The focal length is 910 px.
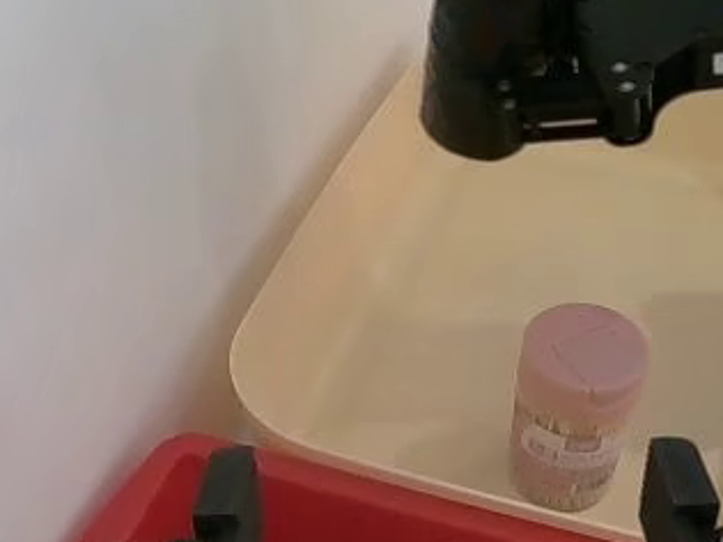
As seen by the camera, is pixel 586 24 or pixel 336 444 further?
pixel 336 444

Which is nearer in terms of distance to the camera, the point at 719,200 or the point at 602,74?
the point at 602,74

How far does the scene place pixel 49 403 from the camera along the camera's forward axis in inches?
10.94

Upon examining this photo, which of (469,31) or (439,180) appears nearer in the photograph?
(469,31)

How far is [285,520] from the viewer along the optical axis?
31.5cm

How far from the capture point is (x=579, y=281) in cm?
51.6

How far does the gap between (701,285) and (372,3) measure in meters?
0.24

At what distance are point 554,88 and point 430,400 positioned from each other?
18.2 centimetres

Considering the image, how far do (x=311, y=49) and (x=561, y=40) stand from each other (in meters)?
0.13

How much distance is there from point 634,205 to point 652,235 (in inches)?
1.18

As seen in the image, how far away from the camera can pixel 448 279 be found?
51.4cm

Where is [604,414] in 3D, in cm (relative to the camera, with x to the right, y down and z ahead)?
(9.2, 5.4, 33.4)

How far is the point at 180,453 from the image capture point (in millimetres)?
312

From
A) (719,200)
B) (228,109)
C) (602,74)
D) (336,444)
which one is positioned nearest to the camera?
(602,74)

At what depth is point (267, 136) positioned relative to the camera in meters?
0.39

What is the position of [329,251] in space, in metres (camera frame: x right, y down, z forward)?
(-0.015, -0.009, 0.443)

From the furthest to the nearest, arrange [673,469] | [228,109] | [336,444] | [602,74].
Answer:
1. [336,444]
2. [228,109]
3. [602,74]
4. [673,469]

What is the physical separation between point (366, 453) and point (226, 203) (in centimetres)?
13.9

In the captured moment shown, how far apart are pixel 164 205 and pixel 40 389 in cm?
8.0

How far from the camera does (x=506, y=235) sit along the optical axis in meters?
0.54

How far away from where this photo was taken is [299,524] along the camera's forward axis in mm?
314

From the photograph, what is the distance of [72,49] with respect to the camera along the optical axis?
0.26 metres

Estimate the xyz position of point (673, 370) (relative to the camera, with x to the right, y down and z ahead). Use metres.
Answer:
(0.162, 0.051, 0.457)
